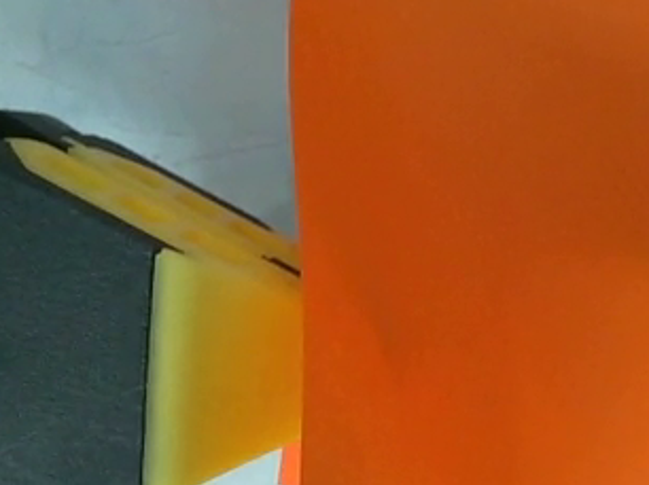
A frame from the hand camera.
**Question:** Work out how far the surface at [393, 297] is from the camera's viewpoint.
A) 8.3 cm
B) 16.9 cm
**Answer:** B

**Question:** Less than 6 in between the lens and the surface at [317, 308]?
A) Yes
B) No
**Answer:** A

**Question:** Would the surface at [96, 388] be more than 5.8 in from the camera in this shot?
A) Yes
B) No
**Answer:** B

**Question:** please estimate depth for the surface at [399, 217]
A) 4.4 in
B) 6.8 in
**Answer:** B

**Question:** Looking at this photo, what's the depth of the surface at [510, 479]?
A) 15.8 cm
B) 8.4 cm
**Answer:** A

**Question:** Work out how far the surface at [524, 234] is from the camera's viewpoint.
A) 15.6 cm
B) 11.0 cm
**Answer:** A

